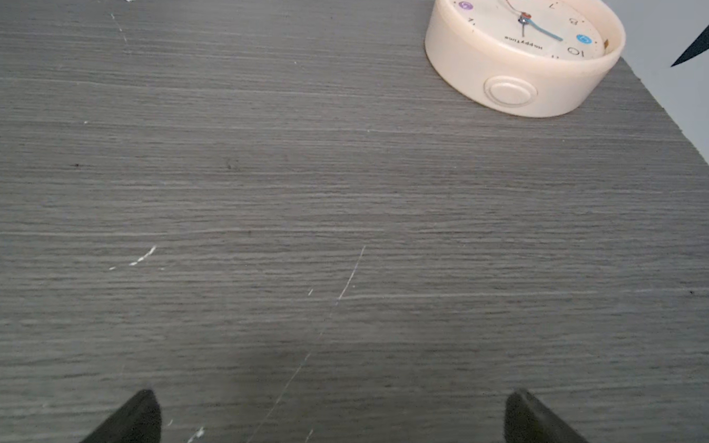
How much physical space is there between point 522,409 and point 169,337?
0.121 metres

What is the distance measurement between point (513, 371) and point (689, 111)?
313 mm

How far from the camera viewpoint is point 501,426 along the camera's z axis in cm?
13.6

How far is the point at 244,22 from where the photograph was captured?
0.258m

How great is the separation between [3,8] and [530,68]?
0.354 metres

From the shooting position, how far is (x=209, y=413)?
12.5cm

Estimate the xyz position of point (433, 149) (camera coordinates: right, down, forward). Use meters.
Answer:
(0.047, -0.041, 0.211)

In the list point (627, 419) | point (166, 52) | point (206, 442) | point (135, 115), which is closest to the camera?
point (206, 442)

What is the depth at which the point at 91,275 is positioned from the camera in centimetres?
14.4

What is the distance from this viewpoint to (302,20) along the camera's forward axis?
27.0 centimetres

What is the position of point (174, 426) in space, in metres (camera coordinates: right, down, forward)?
(-0.061, 0.065, 0.122)

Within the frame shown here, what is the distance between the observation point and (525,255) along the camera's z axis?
179mm

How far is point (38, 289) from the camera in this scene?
0.139 metres

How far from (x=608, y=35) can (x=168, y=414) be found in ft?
1.026

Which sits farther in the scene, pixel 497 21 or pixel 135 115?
pixel 497 21

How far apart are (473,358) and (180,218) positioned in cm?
14.0

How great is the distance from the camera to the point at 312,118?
21.0 cm

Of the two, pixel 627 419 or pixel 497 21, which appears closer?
pixel 627 419

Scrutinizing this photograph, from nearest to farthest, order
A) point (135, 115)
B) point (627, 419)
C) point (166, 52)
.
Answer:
point (627, 419) < point (135, 115) < point (166, 52)

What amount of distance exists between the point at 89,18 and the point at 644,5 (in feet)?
1.582

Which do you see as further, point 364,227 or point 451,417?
point 364,227

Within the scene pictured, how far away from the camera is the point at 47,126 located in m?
0.181

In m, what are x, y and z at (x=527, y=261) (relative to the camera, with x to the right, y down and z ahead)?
(0.085, 0.018, 0.177)
